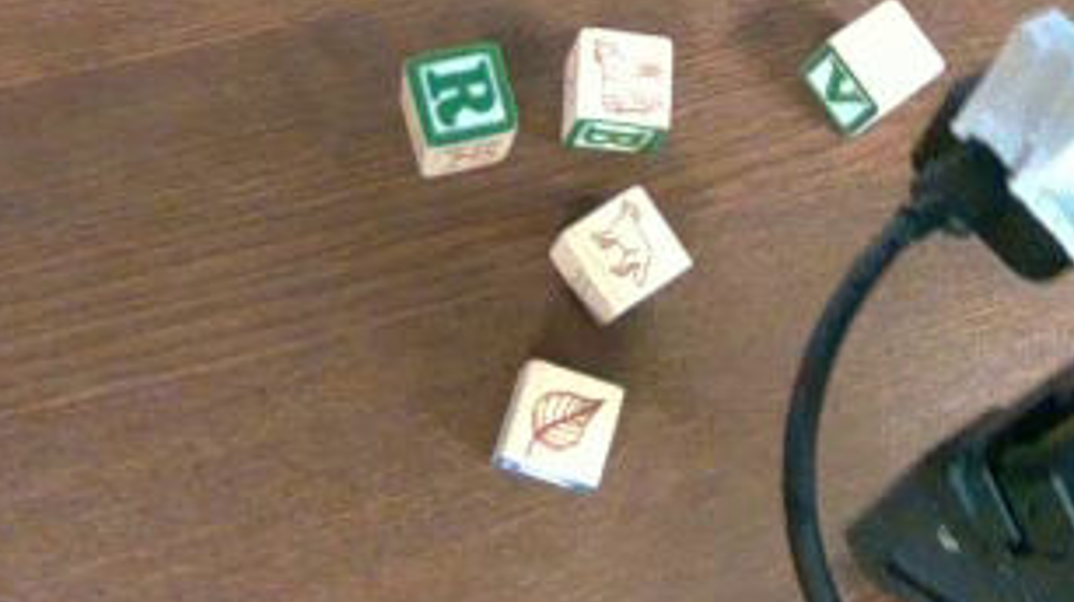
Query: check: width of the green-marked cube at x=456, y=99 < 6.9cm? True or false?
Result: true
Query: For this image, determine the depth of the green-marked cube at x=456, y=99. [cm]
Result: 34.8cm
